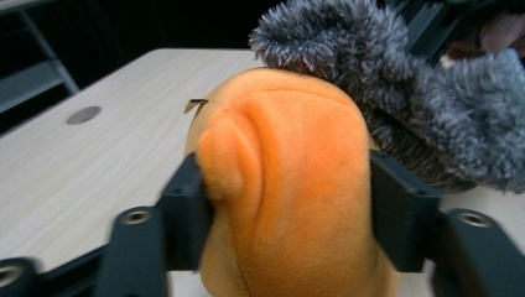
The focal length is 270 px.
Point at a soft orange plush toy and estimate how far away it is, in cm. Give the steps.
Position in the image: (277, 137)
Opposite edges: (208, 195), (369, 177)
Span in the image = √((369 - 208)² + (195 - 177)²) = 162 px
Real span ≈ 5.1 cm
Distance from the camera = focal length × real span / span in the image = 270 × 5.1 / 162 = 8.5 cm
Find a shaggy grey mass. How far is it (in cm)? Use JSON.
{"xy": [443, 114], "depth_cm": 10.5}
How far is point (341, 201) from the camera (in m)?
0.080
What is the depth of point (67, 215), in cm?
24.9
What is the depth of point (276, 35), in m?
0.112
